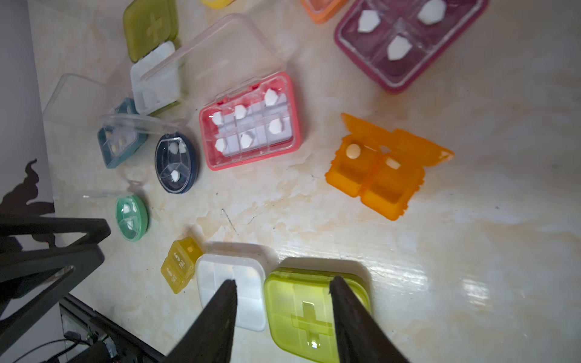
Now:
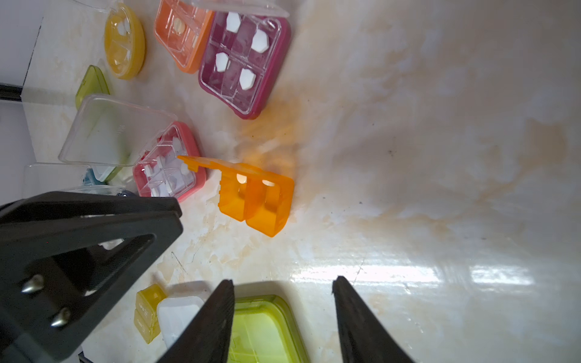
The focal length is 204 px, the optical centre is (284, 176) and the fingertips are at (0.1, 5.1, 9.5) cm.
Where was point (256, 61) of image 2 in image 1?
[420, 32]
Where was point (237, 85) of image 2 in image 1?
[384, 52]
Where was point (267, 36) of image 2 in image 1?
[446, 7]
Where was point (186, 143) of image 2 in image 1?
[292, 99]
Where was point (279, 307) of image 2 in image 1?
[363, 286]
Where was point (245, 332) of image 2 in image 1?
[321, 303]
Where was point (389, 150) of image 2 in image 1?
[553, 165]
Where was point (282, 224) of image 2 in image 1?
[403, 209]
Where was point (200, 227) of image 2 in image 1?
[271, 191]
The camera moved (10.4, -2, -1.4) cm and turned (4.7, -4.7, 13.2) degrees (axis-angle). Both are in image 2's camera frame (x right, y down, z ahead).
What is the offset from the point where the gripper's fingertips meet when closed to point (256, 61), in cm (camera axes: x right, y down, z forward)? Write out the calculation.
Match in image 1: (420, 32)
Lens distortion: small
Without the rotation = (420, 32) rotated by (-4.7, 4.7, -13.2) degrees = (401, 21)
Shift in x = 401 - 256 = 145 px
Pixels from centre = 401 - 284 = 117 px
Depth = (focal length * move right - pixels from centre * move ahead) / shift = (204 * 10.4 - 117 * (-1.4)) / 145 = (2121.6 - (-163.8)) / 145 = 2285.4 / 145 = 15.8 cm
Right of the camera: about -2.1 cm
Down from the camera: about -8.4 cm
Offset = (right, down, depth) - fingertips = (-2.1, -8.4, 15.8) - (0.1, 5.1, 9.5) = (-2.2, -13.5, 6.3) cm
Would closing now pinch that exact spot? no
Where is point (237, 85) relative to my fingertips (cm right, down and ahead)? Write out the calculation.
Match in image 1: (384, 52)
Lens distortion: small
Without the rotation = (384, 52) rotated by (-4.7, 4.7, -13.2) degrees = (371, 49)
Shift in x = 371 - 237 = 134 px
Pixels from centre = 371 - 284 = 87 px
Depth = (focal length * move right - pixels from centre * move ahead) / shift = (204 * 10.4 - 87 * (-1.4)) / 134 = (2121.6 - (-121.8)) / 134 = 2243.4 / 134 = 16.7 cm
Right of the camera: about -3.8 cm
Down from the camera: about -7.0 cm
Offset = (right, down, depth) - fingertips = (-3.8, -7.0, 16.7) - (0.1, 5.1, 9.5) = (-3.9, -12.1, 7.2) cm
Would closing now pinch that exact spot? no
